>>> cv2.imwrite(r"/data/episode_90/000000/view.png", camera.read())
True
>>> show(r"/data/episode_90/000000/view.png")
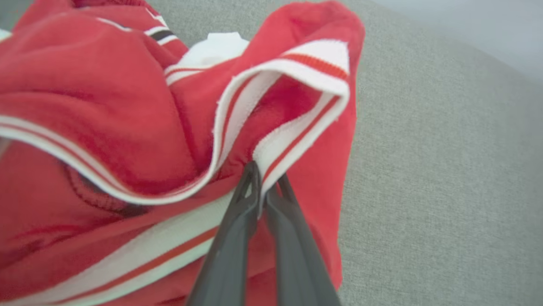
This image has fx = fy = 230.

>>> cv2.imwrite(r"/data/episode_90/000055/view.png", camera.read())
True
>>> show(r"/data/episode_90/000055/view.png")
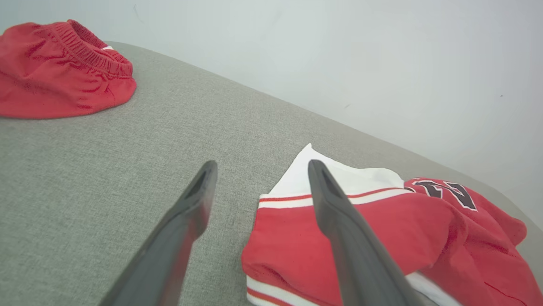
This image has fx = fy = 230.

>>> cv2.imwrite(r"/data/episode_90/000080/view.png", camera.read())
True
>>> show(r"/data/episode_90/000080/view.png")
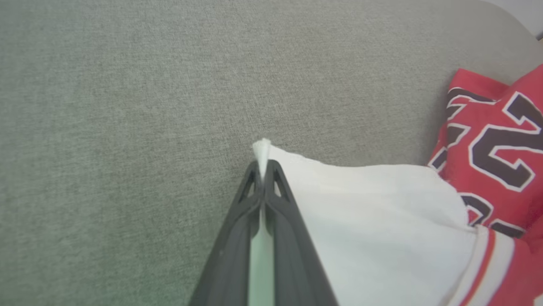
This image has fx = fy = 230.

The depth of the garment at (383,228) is 0.12 metres.
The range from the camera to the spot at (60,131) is 0.11 metres.
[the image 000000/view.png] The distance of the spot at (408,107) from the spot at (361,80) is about 0.05 metres.
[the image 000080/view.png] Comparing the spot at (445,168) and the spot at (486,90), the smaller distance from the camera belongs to the spot at (445,168).
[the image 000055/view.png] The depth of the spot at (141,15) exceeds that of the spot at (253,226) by 0.35 metres.
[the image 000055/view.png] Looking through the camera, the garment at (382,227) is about 0.19 metres away.
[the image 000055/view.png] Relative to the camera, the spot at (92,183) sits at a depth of 0.18 metres.
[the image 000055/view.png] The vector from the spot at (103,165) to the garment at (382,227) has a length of 0.24 metres.
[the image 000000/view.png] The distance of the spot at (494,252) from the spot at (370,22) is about 0.26 metres.
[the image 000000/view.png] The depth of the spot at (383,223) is 0.18 metres.
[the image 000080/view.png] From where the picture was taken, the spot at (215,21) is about 0.18 metres away.
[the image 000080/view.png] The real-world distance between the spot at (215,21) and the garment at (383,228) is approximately 0.18 metres.
